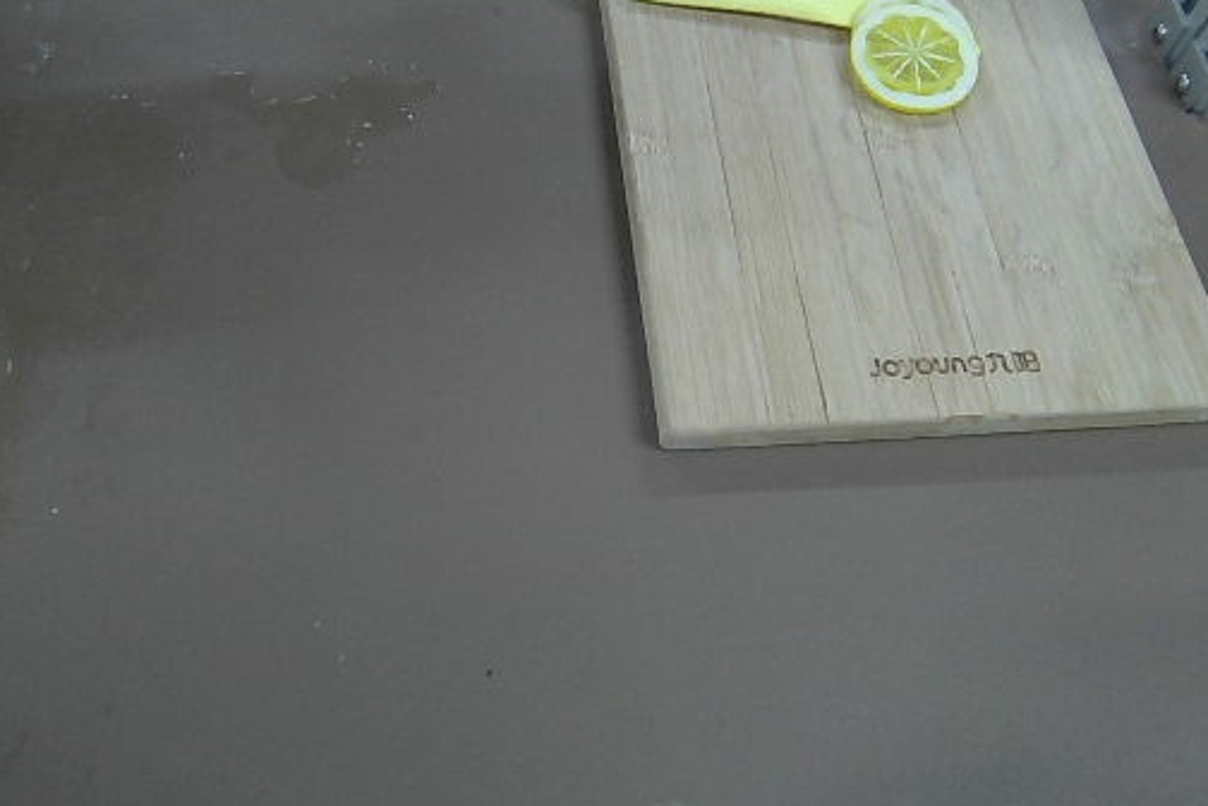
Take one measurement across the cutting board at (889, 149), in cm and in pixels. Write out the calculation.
Physical size ≈ 23.9 cm
Opposite edges: (621, 164), (1138, 136)
Apparent size = √((1138 - 621)² + (164 - 136)²) = 518 px
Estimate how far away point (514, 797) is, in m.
0.37
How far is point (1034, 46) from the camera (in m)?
0.53
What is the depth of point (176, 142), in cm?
49.7
